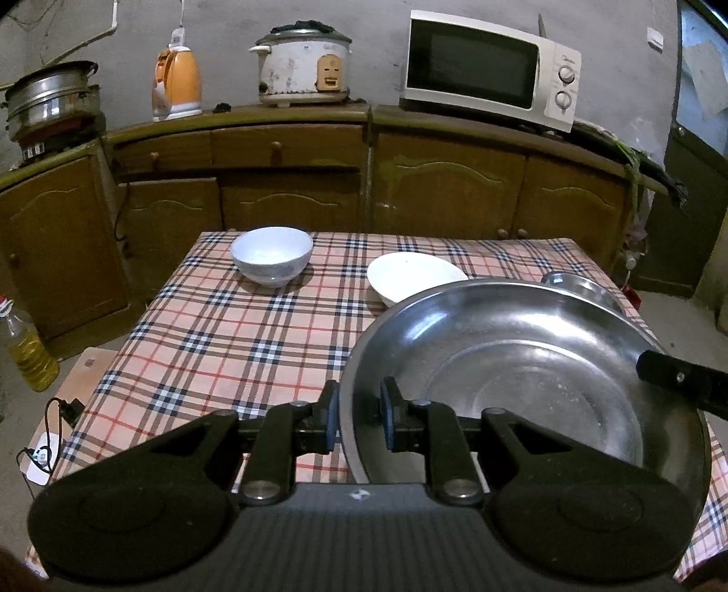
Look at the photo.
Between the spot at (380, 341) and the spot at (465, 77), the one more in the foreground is the spot at (380, 341).
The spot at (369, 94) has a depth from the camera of 1056 mm.
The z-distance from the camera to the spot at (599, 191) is 720 mm.
